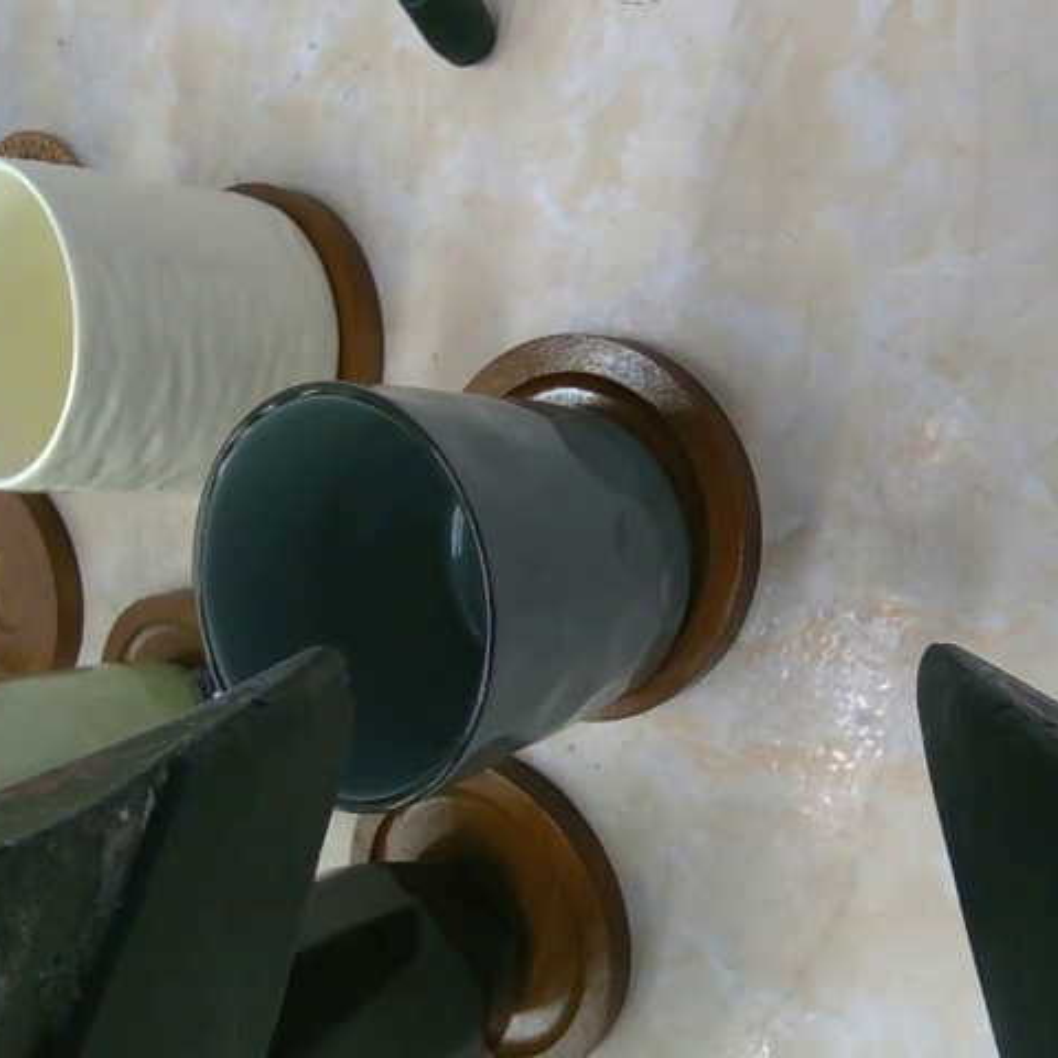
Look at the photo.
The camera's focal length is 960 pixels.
I need the width of the dark green-grey cup. (in meters) Format: JSON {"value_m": 0.115}
Give an estimate of the distance between the dark green-grey cup at (439, 530) and the grooved brown coaster at (5, 545). (in meters) Format: JSON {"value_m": 0.291}
Who's closer to the camera, the grooved brown coaster at (5, 545) or the dark green-grey cup? Format: JSON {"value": "dark green-grey cup"}
